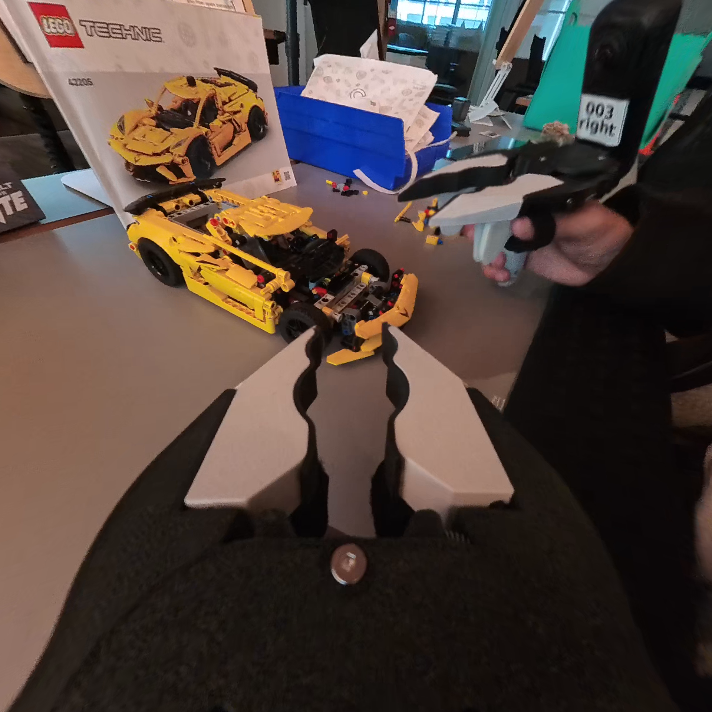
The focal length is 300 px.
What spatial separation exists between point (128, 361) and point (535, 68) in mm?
4602

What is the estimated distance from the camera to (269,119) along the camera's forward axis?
1.434ft

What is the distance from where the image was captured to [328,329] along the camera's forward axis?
22.2cm

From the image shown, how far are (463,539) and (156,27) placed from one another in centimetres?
49.3

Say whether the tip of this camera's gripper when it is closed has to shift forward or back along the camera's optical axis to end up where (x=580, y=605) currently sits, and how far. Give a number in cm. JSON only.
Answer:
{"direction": "back", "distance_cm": 10.4}

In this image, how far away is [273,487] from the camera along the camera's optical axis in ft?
0.215

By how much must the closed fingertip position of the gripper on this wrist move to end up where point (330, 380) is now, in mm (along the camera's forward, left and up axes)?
(76, 19, -33)

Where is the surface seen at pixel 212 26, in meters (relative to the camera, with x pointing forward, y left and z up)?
(0.343, 0.165, 0.378)

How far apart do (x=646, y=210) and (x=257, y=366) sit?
1.147 ft

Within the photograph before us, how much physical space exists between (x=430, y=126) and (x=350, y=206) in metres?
0.259

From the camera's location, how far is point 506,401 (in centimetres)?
23.0

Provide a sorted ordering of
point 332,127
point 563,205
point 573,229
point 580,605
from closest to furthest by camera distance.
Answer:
point 580,605 < point 563,205 < point 573,229 < point 332,127

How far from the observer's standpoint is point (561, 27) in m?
0.952

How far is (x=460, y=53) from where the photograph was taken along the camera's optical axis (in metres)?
4.757

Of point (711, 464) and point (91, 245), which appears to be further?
point (91, 245)

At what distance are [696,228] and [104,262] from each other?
539 millimetres

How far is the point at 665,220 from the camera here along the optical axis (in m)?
0.250

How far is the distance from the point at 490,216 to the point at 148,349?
0.895 ft

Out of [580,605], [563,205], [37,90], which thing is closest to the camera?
[580,605]

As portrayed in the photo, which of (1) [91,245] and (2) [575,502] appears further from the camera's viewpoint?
(1) [91,245]

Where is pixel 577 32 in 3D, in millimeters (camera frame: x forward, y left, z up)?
(929, -688, 1007)

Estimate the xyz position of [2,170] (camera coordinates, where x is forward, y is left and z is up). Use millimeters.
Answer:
(302, 358, 188)

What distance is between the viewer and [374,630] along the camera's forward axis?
0.043 meters

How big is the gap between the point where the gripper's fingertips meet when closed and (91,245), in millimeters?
352

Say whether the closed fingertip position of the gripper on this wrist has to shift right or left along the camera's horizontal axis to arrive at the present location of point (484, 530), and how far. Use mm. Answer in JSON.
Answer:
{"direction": "right", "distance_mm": 25}

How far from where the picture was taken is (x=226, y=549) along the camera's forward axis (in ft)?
0.169

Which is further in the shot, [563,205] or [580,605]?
[563,205]
